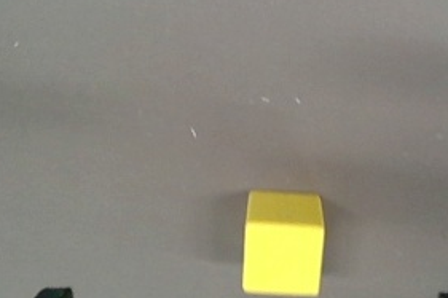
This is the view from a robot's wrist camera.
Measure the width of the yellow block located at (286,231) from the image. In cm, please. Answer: ~4.9 cm.
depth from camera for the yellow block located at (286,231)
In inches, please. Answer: ~15.2 in.
